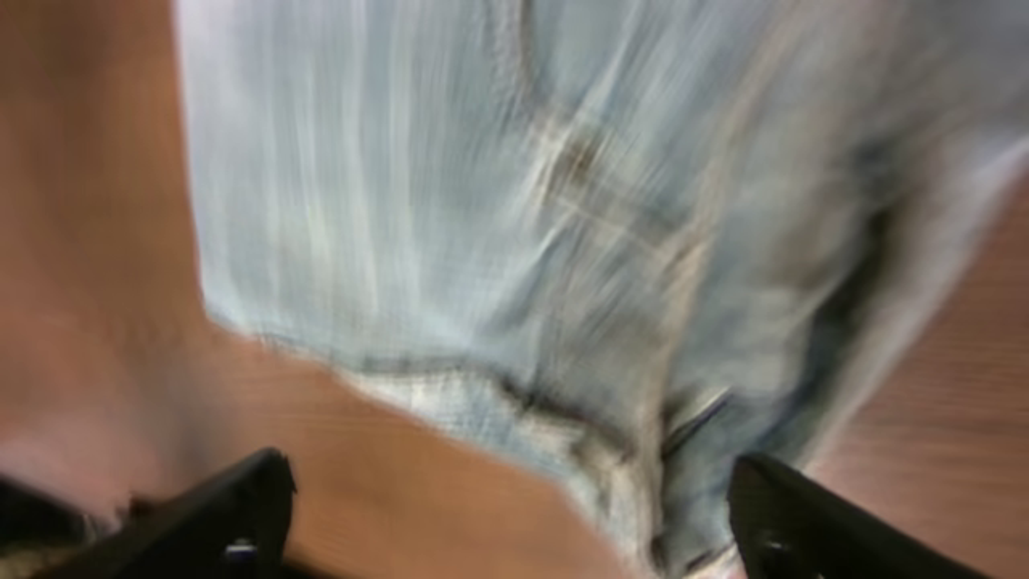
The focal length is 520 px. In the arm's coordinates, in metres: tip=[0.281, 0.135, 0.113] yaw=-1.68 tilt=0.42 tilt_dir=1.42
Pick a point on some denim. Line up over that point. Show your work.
Denim: at (602, 217)
Spot straight below the gripper: (646, 260)
Offset right in the image: about -0.019 m
Offset up in the image: about 0.015 m
Image right, in the arm's axes = (cos(yaw), sin(yaw)) = (cos(-1.68), sin(-1.68)) = (-0.109, -0.994)
Image up, in the arm's axes = (-sin(yaw), cos(yaw)) = (0.994, -0.109)
Move = offset right * image right + offset up * image up = -0.019 * (-0.109, -0.994) + 0.015 * (0.994, -0.109) = (0.017, 0.017) m
New position = tip + move = (0.281, 0.135) + (0.017, 0.017) = (0.298, 0.152) m
Distance to move = sqrt(0.017^2 + 0.017^2) = 0.024 m
Lined up already (within 0.02 m)? 0.024 >= 0.02, so no
